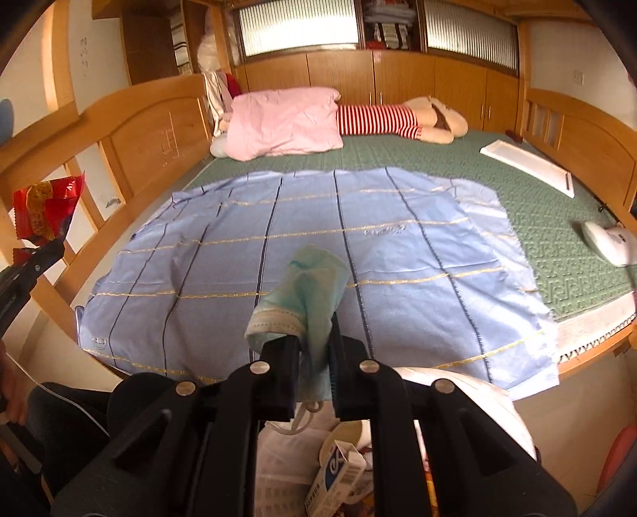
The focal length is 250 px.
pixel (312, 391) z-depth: 10.0 cm.
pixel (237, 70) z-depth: 114.1 cm.
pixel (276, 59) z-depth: 109.7 cm.
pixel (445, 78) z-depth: 103.2 cm.
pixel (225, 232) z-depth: 55.3 cm.
